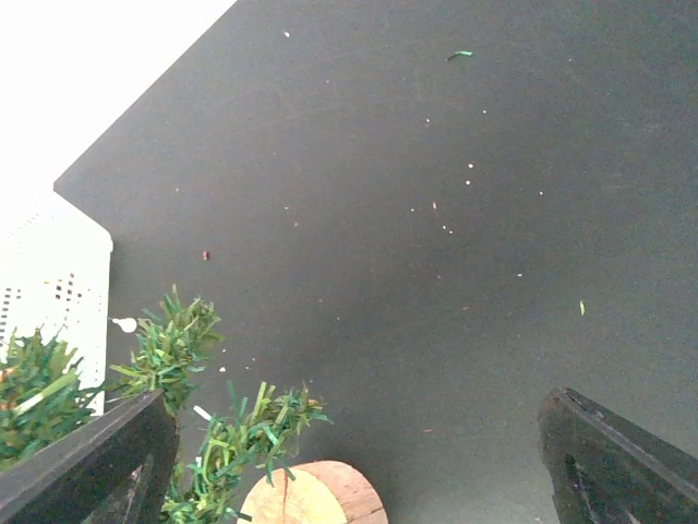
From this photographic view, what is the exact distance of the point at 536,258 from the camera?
0.29 metres

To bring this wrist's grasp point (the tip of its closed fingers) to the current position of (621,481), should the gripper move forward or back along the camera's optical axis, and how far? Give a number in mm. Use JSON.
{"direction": "back", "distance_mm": 28}

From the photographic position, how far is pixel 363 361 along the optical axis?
1.085ft

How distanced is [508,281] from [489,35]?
212 mm

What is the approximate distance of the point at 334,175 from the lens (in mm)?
400

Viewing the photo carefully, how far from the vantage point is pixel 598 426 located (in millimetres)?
73

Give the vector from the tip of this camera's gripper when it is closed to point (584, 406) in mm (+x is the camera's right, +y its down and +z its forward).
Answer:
(42, -6, -16)

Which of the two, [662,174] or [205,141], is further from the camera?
[205,141]

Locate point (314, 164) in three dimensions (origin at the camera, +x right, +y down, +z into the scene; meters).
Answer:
(-0.029, -0.097, 0.417)

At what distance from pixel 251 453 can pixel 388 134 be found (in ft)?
1.02

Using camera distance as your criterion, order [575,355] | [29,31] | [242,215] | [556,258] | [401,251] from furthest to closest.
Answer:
1. [29,31]
2. [242,215]
3. [401,251]
4. [556,258]
5. [575,355]

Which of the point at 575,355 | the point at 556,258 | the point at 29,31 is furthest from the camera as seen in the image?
the point at 29,31

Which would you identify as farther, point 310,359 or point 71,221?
point 71,221

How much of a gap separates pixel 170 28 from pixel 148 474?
655 millimetres

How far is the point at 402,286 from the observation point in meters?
0.33

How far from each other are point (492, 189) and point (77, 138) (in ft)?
2.18

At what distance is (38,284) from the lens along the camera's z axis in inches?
18.11

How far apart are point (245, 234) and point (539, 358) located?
0.973ft

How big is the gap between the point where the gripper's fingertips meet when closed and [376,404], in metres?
0.23

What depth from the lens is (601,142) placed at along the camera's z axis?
284mm

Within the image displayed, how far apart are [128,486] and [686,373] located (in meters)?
0.27

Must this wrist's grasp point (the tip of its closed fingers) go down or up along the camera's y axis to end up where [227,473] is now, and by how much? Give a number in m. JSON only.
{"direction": "down", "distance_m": 0.031}

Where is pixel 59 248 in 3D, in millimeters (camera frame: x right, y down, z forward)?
(-325, -17, 482)

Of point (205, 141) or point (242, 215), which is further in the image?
point (205, 141)

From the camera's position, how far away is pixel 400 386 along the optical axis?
0.31 m

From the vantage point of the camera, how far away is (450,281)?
0.31 metres

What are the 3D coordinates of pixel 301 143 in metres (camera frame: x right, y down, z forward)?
(-0.044, -0.122, 0.434)
